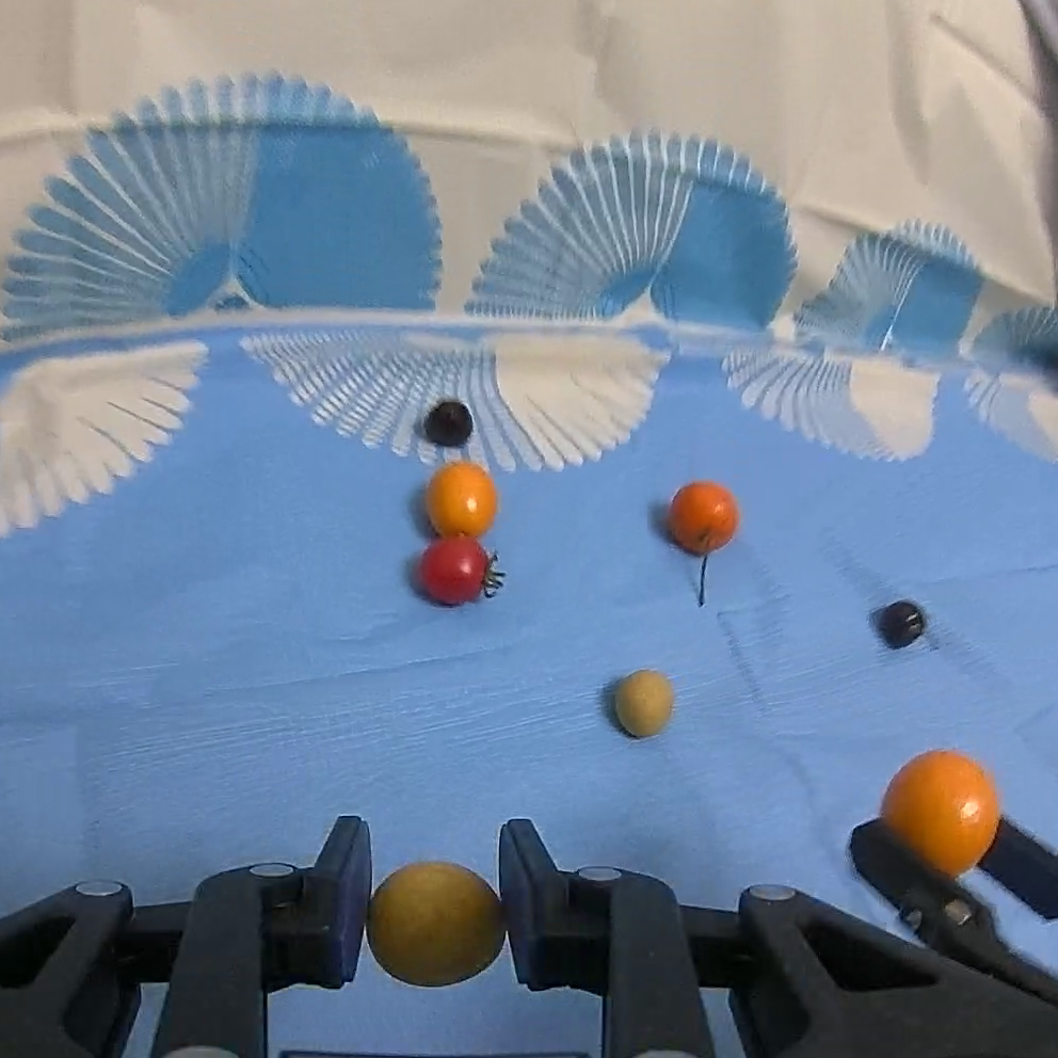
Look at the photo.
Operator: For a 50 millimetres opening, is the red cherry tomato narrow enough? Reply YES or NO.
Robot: YES.
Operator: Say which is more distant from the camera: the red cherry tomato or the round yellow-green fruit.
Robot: The red cherry tomato.
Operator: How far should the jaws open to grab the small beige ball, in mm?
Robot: About 29 millimetres.
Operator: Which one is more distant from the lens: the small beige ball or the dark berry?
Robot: The dark berry.
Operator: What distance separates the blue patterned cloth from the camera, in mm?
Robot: About 324 millimetres.
